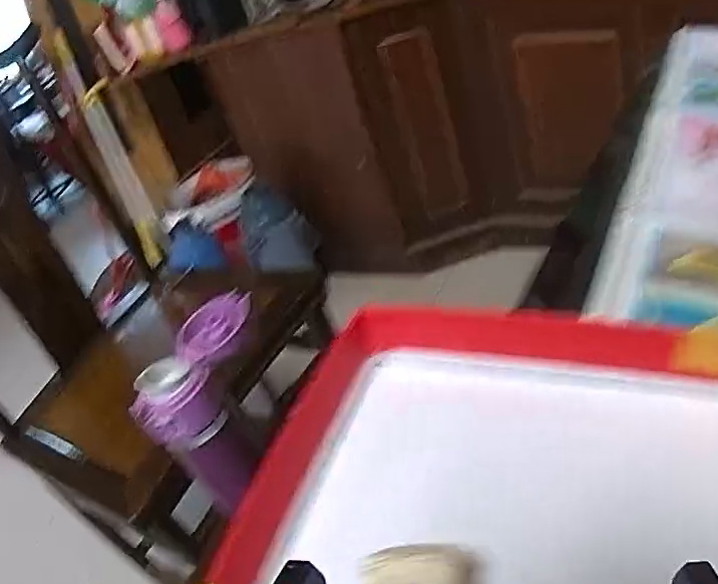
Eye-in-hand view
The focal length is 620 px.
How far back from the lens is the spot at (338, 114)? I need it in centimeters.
143.5 centimeters.

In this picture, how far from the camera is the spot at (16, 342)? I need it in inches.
91.7 inches.

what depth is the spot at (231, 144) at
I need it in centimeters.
202.5 centimeters.

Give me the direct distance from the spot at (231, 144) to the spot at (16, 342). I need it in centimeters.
124.1 centimeters.

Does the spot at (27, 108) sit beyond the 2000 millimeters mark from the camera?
Yes.

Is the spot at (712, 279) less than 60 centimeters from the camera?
Yes.

